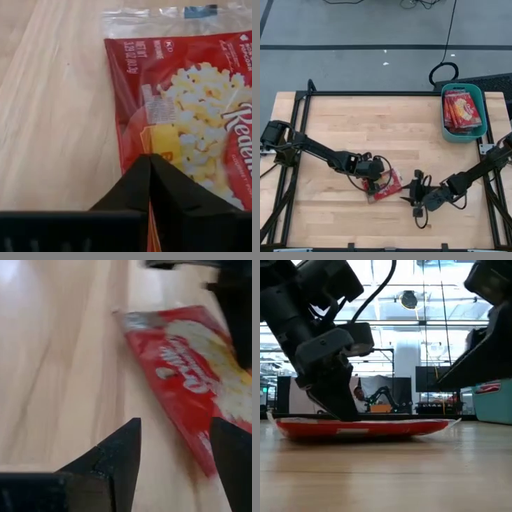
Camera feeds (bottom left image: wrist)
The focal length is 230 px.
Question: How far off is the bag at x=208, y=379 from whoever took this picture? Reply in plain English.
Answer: It's 7.0 inches away.

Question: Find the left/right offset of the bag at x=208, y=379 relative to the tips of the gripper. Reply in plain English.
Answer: Estimate: 1.3 inches to the right.

